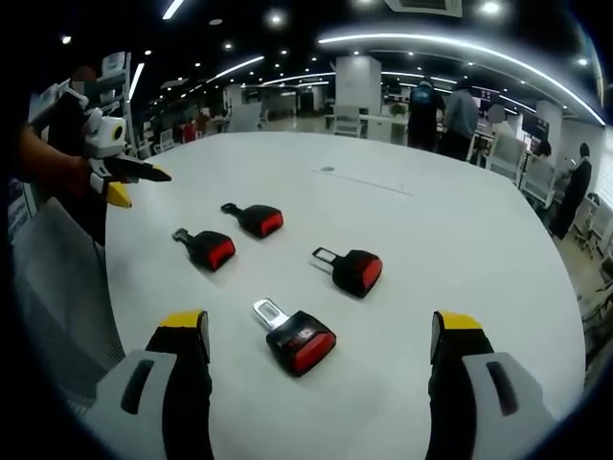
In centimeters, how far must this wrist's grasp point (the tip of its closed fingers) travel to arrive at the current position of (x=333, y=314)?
9.6

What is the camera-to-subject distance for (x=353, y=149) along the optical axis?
924 millimetres

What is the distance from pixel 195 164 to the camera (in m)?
0.809

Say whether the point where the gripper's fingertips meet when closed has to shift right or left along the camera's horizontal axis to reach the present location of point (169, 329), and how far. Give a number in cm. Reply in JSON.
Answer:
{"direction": "left", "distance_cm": 7.5}

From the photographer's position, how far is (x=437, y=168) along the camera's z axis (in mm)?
757

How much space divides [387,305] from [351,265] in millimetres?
67

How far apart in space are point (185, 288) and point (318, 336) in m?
0.197

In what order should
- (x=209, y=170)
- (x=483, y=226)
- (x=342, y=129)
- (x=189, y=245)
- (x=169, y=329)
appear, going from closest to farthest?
1. (x=169, y=329)
2. (x=189, y=245)
3. (x=483, y=226)
4. (x=209, y=170)
5. (x=342, y=129)

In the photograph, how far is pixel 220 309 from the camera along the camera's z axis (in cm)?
21.4

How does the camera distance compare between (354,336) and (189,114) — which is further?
(189,114)

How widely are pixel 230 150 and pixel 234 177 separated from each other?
18.57 inches

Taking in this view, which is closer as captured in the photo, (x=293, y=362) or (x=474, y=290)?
(x=293, y=362)

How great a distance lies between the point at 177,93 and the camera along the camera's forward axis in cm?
418.0

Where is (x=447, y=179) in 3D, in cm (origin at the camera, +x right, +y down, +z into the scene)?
(52.2, -18.6, 63.5)

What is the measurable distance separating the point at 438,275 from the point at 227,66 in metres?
7.036

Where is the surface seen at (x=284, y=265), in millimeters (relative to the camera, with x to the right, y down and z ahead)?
(-37, 53, 280)

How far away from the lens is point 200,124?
3.703m

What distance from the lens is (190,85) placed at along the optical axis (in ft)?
14.042

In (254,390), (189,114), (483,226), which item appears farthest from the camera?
(189,114)

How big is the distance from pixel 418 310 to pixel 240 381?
0.695 feet

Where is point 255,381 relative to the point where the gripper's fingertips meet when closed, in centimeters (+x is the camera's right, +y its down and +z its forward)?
(-5.6, 8.2, 1.9)

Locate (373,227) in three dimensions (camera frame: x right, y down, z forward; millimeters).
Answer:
(113, -1, 360)

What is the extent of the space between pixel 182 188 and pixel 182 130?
184.00 inches

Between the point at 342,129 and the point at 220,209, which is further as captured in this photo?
the point at 342,129

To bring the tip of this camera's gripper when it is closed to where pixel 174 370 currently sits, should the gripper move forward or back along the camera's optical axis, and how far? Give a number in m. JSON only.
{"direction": "back", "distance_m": 0.075}

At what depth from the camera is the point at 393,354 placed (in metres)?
0.166

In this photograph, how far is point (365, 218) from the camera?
1.274ft
